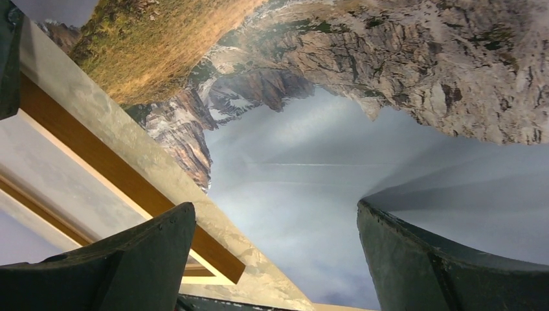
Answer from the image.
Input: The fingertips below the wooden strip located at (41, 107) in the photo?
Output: yes
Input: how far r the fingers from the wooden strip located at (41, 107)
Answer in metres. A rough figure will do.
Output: 0.19
